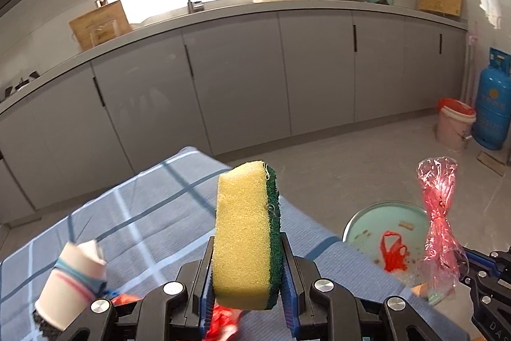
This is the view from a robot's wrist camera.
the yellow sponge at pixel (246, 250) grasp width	2.7 centimetres.
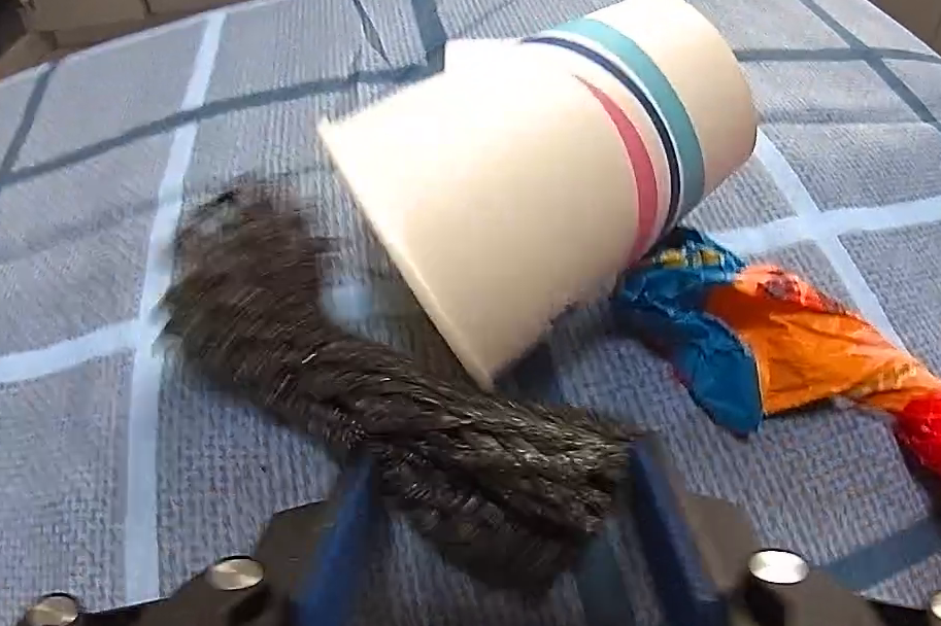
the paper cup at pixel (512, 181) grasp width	5.4 centimetres.
